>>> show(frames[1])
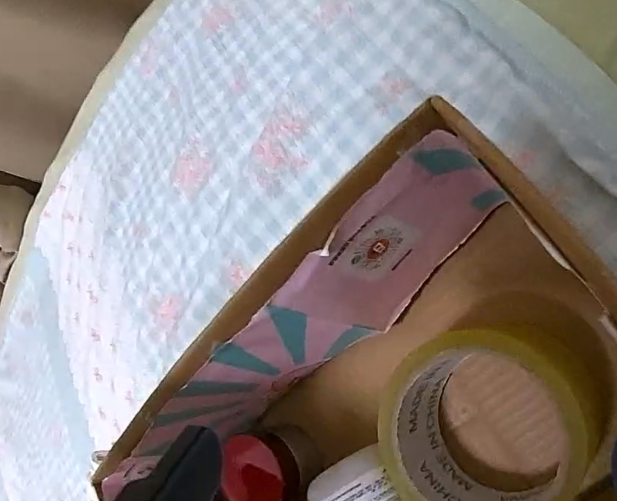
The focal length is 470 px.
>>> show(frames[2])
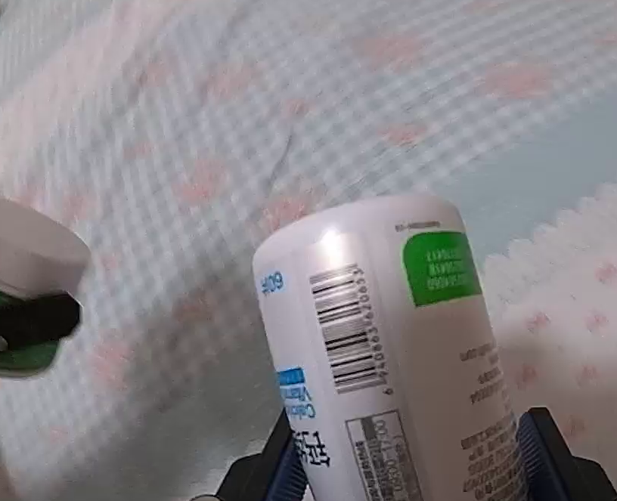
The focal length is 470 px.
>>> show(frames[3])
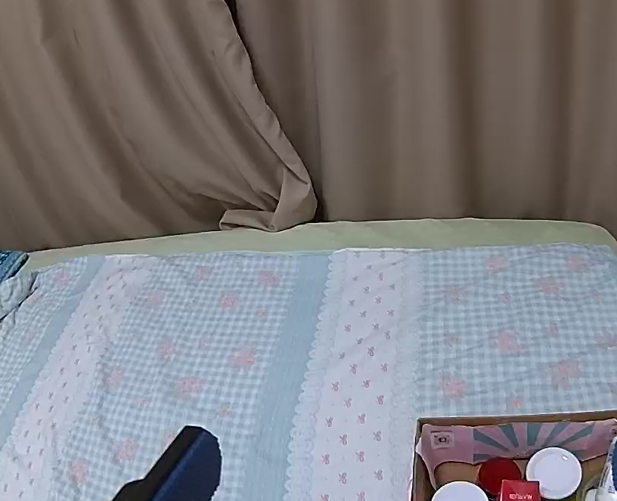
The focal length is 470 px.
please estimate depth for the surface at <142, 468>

roughly 62.2cm

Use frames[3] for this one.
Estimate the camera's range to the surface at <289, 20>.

roughly 86.1cm

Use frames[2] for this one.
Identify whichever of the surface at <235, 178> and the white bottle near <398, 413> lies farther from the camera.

the surface at <235, 178>

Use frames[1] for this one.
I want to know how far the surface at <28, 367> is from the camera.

roughly 63.1cm

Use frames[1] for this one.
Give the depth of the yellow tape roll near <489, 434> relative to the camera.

roughly 19.7cm

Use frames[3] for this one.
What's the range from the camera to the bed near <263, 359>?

roughly 75.2cm

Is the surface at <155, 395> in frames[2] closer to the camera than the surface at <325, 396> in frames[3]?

yes

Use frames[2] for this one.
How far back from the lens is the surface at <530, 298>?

roughly 28.0cm

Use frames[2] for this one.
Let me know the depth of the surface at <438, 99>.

roughly 35.2cm

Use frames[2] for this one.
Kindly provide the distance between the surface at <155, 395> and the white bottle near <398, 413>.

roughly 30.5cm

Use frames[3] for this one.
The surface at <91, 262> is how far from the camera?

roughly 110.9cm

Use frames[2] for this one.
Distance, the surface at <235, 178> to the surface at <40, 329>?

roughly 26.6cm

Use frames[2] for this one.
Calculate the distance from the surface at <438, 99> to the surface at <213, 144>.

roughly 19.5cm

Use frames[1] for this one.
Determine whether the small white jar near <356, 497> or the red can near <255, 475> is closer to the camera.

the small white jar

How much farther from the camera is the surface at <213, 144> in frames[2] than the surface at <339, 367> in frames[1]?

14.4cm

